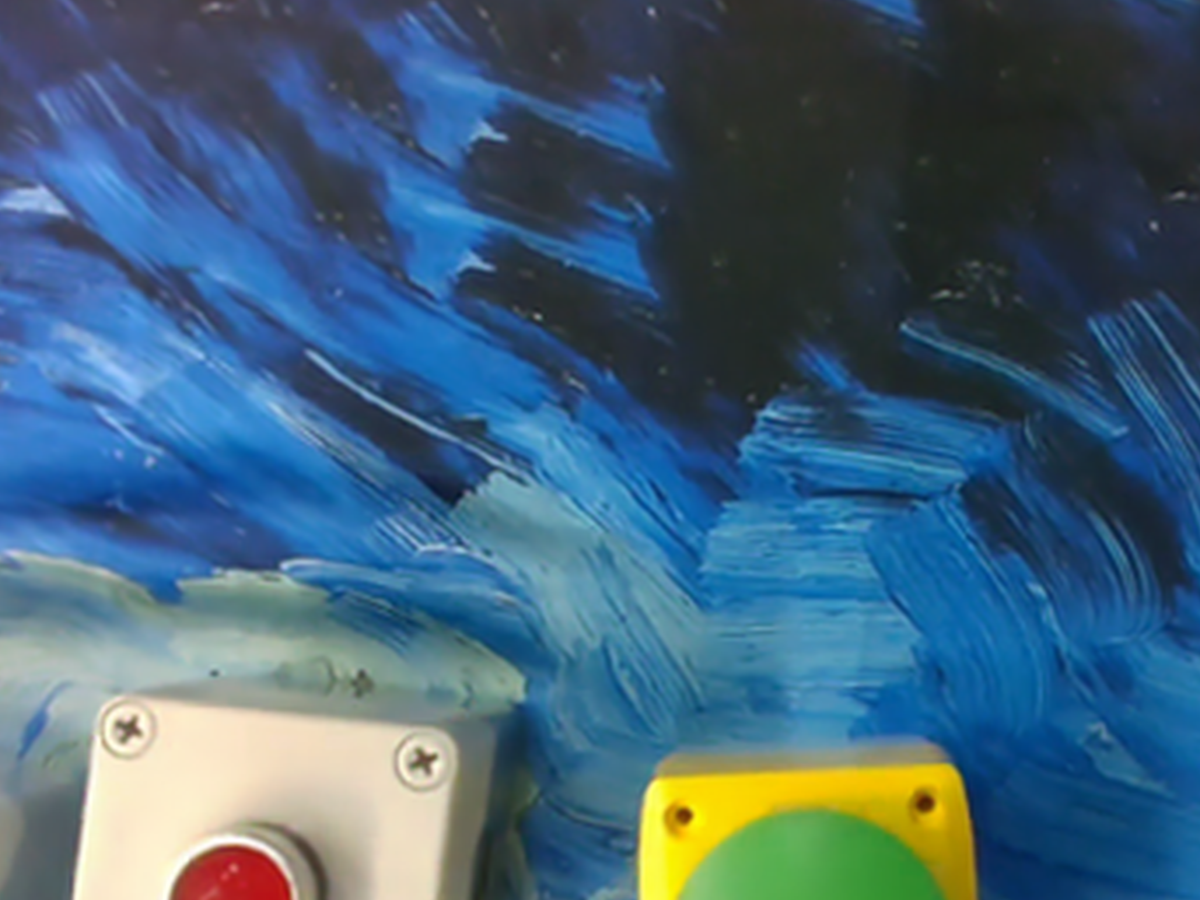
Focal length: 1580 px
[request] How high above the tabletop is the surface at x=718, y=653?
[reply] 0 millimetres
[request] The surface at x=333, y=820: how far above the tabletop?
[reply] 81 millimetres
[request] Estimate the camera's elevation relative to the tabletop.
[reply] 405 millimetres
